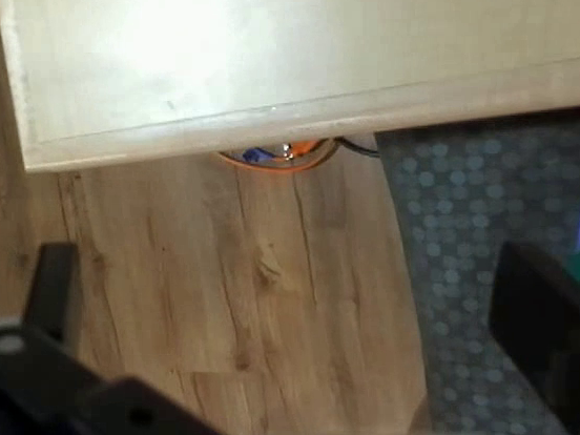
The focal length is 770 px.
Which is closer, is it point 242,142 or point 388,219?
point 242,142

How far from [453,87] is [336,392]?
1.03 m

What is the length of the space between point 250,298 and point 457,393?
0.65 meters

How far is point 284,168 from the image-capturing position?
1.35m

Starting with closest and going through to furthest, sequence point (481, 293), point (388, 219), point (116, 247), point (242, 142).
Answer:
point (242, 142), point (481, 293), point (388, 219), point (116, 247)

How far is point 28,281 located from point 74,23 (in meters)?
1.20

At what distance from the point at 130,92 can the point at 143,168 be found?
3.111 ft

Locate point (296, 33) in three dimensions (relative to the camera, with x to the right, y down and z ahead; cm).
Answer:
(0.3, -11.3, 47.6)

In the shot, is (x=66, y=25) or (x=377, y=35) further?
(x=66, y=25)

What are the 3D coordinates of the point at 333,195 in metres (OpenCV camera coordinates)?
(0.069, -0.037, 1.332)

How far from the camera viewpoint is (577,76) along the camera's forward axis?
43.7 centimetres

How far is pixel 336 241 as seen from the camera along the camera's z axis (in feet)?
4.42

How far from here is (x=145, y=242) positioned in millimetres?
1483

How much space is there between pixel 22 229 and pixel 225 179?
1.647ft

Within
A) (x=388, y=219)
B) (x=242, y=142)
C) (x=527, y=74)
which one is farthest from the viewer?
(x=388, y=219)

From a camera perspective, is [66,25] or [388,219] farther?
[388,219]

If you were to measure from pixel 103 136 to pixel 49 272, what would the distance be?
0.41 meters

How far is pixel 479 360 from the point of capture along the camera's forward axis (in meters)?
0.80

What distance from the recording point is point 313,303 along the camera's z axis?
1.39 metres

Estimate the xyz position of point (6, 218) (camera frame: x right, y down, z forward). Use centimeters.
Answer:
(-61.1, 0.2, 159.6)

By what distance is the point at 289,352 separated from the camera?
1429 mm

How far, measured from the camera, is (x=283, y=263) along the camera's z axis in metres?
1.39

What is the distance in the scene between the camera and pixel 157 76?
51.0cm
